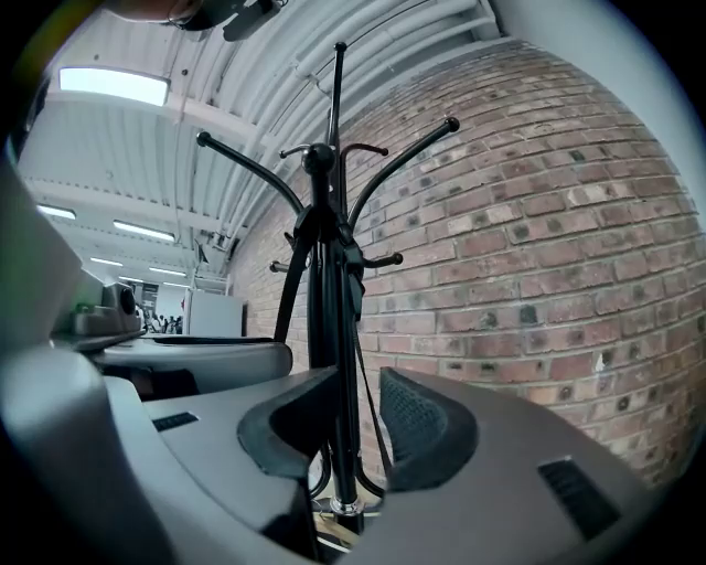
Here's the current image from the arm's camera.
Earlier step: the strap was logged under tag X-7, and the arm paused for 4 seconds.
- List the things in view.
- Gripper jaws, black coat rack, brick wall, ceiling lights, pipes
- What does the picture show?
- A wide-angle view of a black coat rack standing between the gripper's jaws, beside a brick wall in a large indoor room.
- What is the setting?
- It is a large indoor space with a brick wall and a white ceiling with exposed pipes.
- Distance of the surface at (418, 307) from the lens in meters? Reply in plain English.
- It's 0.409 meters away.
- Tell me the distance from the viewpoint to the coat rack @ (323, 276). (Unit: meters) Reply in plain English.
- It's about 0.163 meters away.
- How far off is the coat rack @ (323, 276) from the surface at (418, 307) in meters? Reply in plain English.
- approx 0.320 meters
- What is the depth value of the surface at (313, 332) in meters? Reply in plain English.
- Roughly 0.162 meters.
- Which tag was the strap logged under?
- X-7
